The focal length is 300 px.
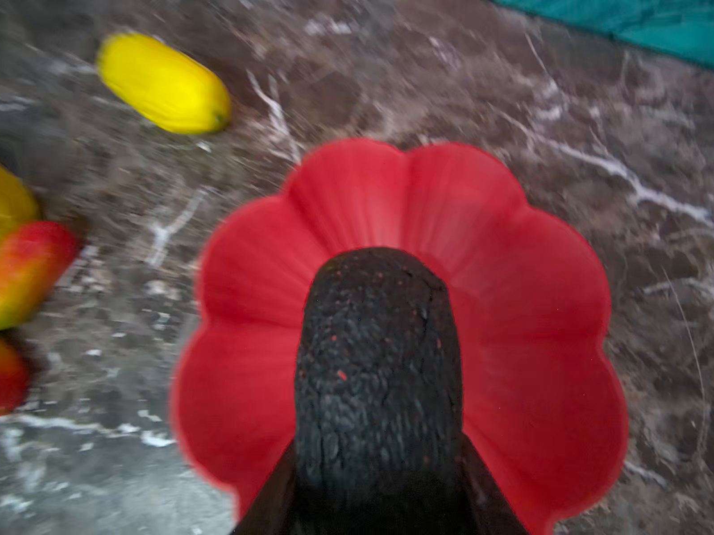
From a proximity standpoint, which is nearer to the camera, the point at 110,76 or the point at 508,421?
the point at 508,421

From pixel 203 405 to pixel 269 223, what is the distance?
11.0cm

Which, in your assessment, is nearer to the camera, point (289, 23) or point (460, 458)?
point (460, 458)

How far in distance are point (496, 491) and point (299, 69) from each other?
33.6 centimetres

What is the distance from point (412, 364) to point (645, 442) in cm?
23.5

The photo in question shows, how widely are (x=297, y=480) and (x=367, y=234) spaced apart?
179mm

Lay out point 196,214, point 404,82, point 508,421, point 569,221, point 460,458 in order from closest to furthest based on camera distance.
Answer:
point 460,458
point 508,421
point 569,221
point 196,214
point 404,82

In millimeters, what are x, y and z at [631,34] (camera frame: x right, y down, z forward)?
(289, -229, 302)

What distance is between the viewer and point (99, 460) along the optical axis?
21.4 centimetres

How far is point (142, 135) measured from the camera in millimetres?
289

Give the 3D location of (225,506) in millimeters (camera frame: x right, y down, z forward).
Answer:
(-85, 147, 199)

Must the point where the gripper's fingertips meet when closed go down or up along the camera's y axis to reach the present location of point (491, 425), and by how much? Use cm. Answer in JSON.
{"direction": "down", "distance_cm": 4.3}

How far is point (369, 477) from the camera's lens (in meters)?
0.064

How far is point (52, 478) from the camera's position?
21.3cm

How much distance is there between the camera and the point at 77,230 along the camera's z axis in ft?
0.870

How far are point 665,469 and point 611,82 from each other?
30.2 cm

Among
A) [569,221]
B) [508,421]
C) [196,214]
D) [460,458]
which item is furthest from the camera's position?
[196,214]

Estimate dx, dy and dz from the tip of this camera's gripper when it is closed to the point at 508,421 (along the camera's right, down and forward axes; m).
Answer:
(0.092, 0.040, 0.090)

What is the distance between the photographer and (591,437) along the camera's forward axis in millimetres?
153

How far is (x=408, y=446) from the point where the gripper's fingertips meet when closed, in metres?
0.033

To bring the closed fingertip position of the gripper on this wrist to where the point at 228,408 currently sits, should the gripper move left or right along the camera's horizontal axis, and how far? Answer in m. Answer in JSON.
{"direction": "left", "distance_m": 0.081}

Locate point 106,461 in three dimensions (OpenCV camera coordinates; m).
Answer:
(-0.169, 0.124, 0.213)

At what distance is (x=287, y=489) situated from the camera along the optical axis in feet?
0.215

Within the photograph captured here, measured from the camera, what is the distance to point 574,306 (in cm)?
17.6

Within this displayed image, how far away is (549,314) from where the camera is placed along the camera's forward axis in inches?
7.31

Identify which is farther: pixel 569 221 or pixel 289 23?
pixel 289 23

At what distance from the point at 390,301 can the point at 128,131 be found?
0.329 meters
